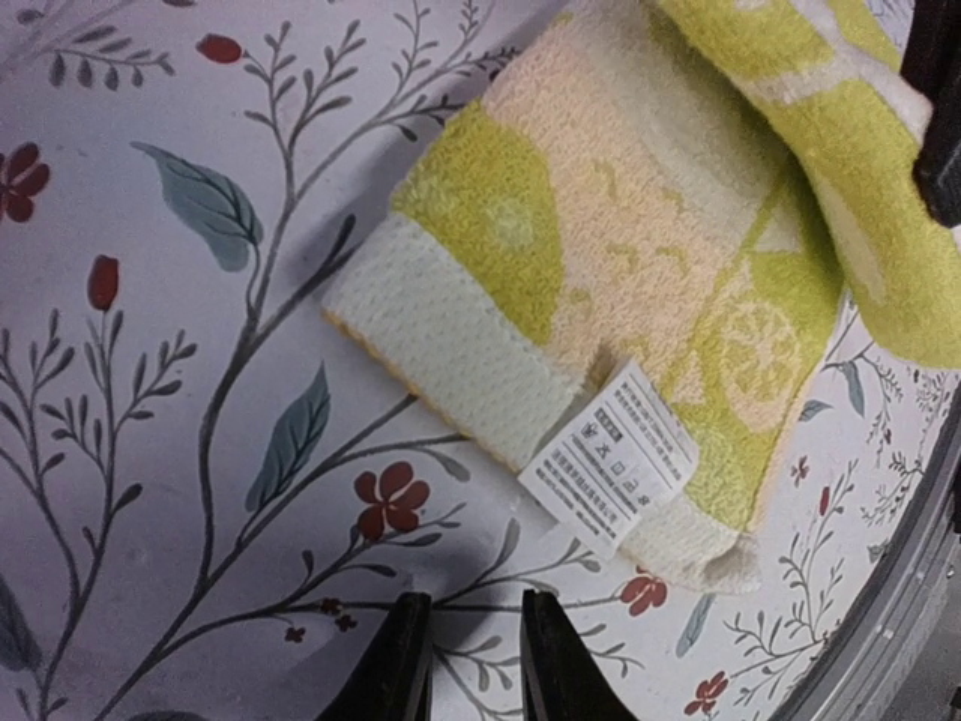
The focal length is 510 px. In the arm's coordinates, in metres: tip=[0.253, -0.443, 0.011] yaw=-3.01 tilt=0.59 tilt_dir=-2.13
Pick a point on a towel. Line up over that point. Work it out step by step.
Towel: pixel (616, 209)
Where the gripper would land: (466, 600)
Gap right in the picture ≈ 0.030 m
Gap up in the picture ≈ 0.082 m
Picture right, in the arm's axes = (cos(yaw), sin(yaw)) = (cos(-3.01), sin(-3.01)) = (-0.991, -0.131)
Picture up, in the arm's axes = (-sin(yaw), cos(yaw)) = (0.131, -0.991)
Move = gap right × picture right + gap up × picture up = 0.030 × (-0.991, -0.131) + 0.082 × (0.131, -0.991) = (-0.019, -0.085) m
Goal = tip + move = (0.253, -0.443) + (-0.019, -0.085) = (0.234, -0.528) m
Distance to move = √((-0.019)² + (-0.085)²) = 0.087 m
Already lined up (within 0.02 m)? 0.087 ≥ 0.02, so no
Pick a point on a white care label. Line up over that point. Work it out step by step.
White care label: pixel (622, 458)
Where the gripper would land: (466, 600)
Gap right in the picture ≈ 0.027 m
Gap up in the picture ≈ 0.032 m
Picture right, in the arm's axes = (cos(yaw), sin(yaw)) = (cos(-3.01), sin(-3.01)) = (-0.991, -0.131)
Picture up, in the arm's axes = (-sin(yaw), cos(yaw)) = (0.131, -0.991)
Move = gap right × picture right + gap up × picture up = 0.027 × (-0.991, -0.131) + 0.032 × (0.131, -0.991) = (-0.023, -0.035) m
Goal = tip + move = (0.253, -0.443) + (-0.023, -0.035) = (0.230, -0.478) m
Distance to move = √((-0.023)² + (-0.035)²) = 0.042 m
Already lined up (within 0.02 m)? 0.042 ≥ 0.02, so no
